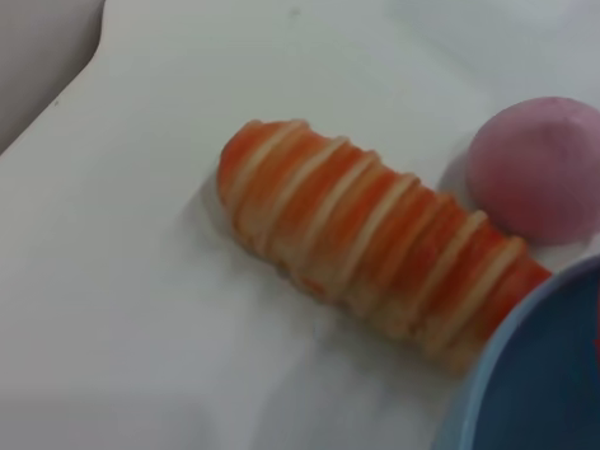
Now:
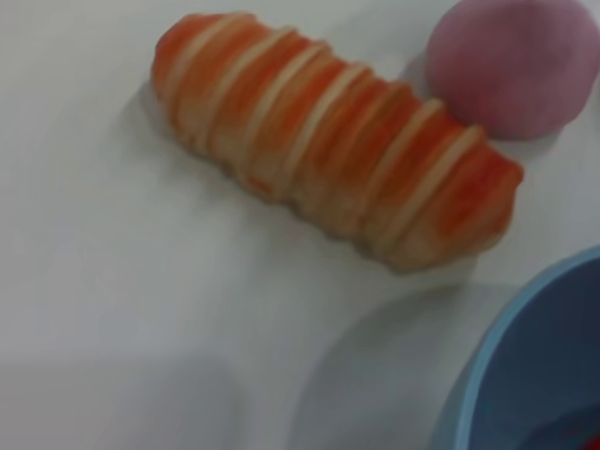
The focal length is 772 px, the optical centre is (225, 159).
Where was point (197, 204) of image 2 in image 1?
[256, 300]
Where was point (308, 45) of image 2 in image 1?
[360, 156]
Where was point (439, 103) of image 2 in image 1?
[482, 216]
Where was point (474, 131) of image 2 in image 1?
[516, 245]
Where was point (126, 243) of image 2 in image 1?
[191, 338]
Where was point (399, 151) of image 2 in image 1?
[448, 264]
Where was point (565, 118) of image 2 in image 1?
[598, 228]
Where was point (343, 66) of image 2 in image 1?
[394, 178]
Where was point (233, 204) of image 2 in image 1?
[289, 301]
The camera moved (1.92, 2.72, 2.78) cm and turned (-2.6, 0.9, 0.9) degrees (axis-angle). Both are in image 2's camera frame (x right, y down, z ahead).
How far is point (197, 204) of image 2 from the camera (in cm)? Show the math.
In image 1: (256, 300)
Lens distortion: small
Corrected for the turn = (256, 300) rotated by (2.6, -0.9, -0.9) degrees = (246, 264)
Parallax in y = 264 - 204 = 60 px
Pixels from centre = 264 - 159 = 105 px
Depth = (focal length · move down - pixels from centre · move ahead) / parallax = (772 · 2.72 - 105 · 2.78) / 60 = (2099.84 - 291.9) / 60 = 1807.94 / 60 = 30.1 cm
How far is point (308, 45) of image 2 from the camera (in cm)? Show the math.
In image 1: (360, 156)
Lens distortion: small
Corrected for the turn = (360, 156) rotated by (2.6, -0.9, -0.9) degrees = (347, 119)
Parallax in y = 119 - 45 = 74 px
Pixels from centre = 119 - 159 = -40 px
Depth = (focal length · move down - pixels from centre · move ahead) / parallax = (772 · 2.72 - (-40) · 2.78) / 74 = (2099.84 - (-111.2)) / 74 = 2211.04 / 74 = 29.9 cm
